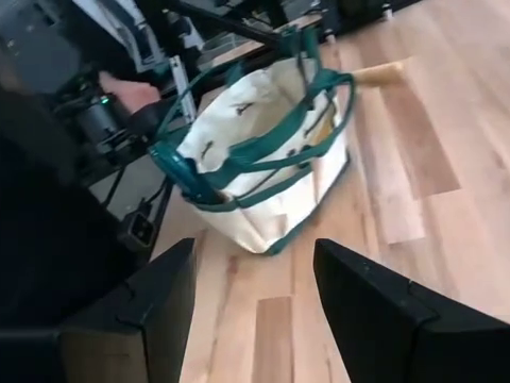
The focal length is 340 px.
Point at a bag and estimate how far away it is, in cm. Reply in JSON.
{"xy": [254, 163], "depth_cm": 31.5}
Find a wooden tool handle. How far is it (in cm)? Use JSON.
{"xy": [384, 75], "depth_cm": 50.8}
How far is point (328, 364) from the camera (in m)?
0.30
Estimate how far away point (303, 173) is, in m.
0.34
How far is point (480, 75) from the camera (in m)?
0.43
